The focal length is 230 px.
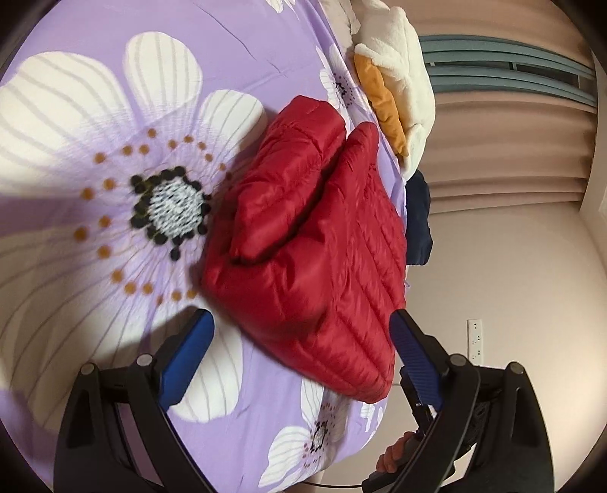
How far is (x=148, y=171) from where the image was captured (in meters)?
0.099

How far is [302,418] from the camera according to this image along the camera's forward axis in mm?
195

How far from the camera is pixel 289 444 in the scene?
16.7 cm

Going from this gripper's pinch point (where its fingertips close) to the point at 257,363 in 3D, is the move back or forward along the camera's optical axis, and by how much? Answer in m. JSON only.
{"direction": "forward", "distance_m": 0.024}

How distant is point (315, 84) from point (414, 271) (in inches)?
52.49

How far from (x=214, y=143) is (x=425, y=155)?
4.898 feet

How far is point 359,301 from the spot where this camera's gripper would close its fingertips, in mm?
58

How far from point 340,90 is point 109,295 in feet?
1.850

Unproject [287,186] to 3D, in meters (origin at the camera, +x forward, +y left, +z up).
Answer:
(0.127, 0.009, 0.034)

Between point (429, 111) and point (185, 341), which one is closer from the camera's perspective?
point (185, 341)

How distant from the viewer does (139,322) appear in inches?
3.44

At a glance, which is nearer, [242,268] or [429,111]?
[242,268]

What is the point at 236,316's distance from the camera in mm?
120

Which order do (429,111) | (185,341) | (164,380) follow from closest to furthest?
(164,380)
(185,341)
(429,111)

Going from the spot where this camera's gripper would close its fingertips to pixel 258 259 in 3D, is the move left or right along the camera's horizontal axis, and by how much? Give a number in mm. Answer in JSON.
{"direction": "left", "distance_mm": 22}

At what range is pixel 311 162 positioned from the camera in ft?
0.466

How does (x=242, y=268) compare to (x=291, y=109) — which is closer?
(x=242, y=268)

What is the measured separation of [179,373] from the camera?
7.3 centimetres

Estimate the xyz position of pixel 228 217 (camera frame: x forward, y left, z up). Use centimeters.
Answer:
(13.1, 4.4, 1.8)

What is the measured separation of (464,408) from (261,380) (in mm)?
147

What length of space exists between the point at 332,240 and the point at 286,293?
0.135ft

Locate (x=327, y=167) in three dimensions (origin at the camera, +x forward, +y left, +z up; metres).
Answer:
(0.156, -0.017, 0.057)

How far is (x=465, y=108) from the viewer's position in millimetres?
915

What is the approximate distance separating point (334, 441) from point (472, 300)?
123.9 centimetres

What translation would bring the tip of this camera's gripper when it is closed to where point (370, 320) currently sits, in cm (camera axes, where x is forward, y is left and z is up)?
(5.3, -5.6, -2.6)

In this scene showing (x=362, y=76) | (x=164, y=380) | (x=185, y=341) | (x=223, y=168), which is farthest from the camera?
(x=362, y=76)

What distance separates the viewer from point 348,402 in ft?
1.040
